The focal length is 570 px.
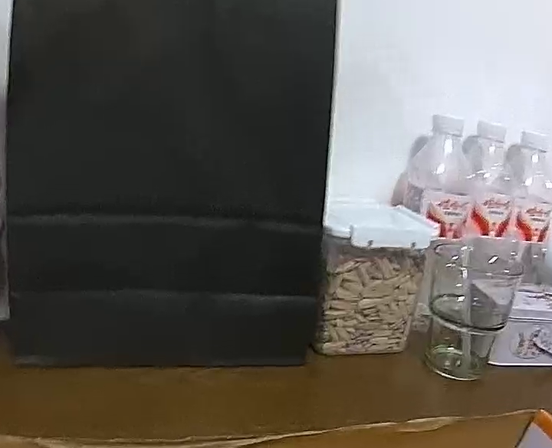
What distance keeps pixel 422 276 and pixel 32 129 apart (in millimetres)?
358

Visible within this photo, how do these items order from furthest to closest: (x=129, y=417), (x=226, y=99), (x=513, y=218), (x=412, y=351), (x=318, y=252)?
(x=513, y=218) → (x=412, y=351) → (x=318, y=252) → (x=226, y=99) → (x=129, y=417)

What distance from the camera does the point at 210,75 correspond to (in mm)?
427

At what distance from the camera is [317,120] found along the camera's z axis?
447 millimetres

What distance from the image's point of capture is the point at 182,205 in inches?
17.49

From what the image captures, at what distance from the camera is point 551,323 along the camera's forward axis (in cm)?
54.0

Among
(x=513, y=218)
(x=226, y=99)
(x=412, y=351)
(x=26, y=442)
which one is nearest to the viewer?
(x=26, y=442)

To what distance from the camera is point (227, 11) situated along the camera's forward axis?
0.419 metres

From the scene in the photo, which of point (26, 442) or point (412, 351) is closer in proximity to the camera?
point (26, 442)

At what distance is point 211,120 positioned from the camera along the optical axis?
0.435m

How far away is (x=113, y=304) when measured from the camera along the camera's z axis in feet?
1.454

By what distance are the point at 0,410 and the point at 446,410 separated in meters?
0.357

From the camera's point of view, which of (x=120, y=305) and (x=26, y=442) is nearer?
(x=26, y=442)

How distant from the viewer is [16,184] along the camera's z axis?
409 millimetres

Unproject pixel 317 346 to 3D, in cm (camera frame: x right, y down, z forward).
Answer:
(3.9, 11.0, 51.4)

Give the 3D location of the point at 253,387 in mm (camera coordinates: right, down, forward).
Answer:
(-17, 132, 452)

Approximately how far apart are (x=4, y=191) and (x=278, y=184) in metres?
0.233

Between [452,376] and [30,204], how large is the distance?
0.397 meters

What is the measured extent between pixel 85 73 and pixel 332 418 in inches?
12.73

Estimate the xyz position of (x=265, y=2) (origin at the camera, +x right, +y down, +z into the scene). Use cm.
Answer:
(-0.2, -17.2, 42.1)

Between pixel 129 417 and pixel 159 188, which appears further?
pixel 159 188

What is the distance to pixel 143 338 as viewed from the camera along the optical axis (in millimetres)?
454

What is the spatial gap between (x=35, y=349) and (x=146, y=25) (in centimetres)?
27.7
